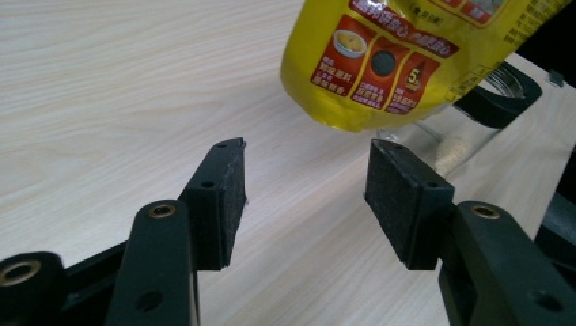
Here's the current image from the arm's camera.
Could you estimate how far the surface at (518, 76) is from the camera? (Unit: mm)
221 mm

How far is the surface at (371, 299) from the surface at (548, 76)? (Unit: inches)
19.8 in

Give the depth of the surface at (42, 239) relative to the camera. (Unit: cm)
14.8 cm

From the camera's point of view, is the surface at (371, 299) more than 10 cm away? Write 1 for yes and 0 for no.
1

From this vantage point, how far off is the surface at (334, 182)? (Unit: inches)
8.6 in

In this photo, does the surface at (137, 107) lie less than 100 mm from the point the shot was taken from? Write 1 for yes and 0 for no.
0

